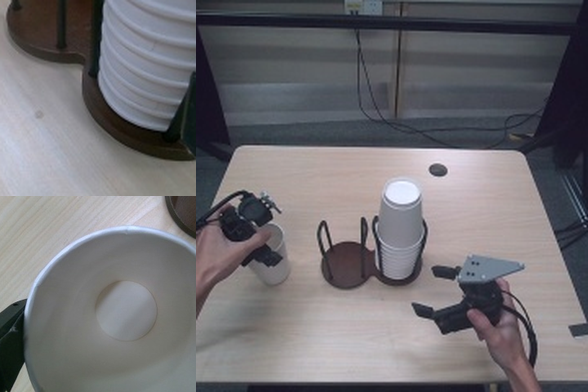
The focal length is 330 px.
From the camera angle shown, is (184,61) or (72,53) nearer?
(184,61)

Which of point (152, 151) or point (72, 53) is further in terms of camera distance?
point (72, 53)

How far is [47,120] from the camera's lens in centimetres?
22.0

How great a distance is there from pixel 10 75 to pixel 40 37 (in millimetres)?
40

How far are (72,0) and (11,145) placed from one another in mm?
148

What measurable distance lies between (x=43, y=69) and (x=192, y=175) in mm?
121

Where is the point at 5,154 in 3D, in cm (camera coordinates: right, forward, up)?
(-5.7, 20.2, -3.5)

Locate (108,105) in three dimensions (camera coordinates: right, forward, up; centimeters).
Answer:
(0.6, 21.7, -0.4)

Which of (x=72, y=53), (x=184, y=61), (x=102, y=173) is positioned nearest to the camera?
(x=184, y=61)

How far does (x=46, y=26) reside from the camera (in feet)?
0.867

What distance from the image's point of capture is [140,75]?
0.584ft

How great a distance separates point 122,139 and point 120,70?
44 millimetres

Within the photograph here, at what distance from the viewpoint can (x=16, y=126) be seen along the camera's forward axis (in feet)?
0.706

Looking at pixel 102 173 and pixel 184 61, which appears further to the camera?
pixel 102 173

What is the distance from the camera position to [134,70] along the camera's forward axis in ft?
0.585

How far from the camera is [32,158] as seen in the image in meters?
0.201

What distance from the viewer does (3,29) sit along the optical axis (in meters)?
0.278

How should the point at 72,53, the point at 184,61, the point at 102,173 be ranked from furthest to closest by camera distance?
the point at 72,53
the point at 102,173
the point at 184,61

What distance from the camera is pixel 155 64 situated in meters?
0.169

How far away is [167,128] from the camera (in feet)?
0.662

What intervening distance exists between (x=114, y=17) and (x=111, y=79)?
0.043m

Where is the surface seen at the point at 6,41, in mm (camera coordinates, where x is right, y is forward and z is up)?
(-76, 268, 47)

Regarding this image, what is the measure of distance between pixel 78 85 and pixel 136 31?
8.9 centimetres
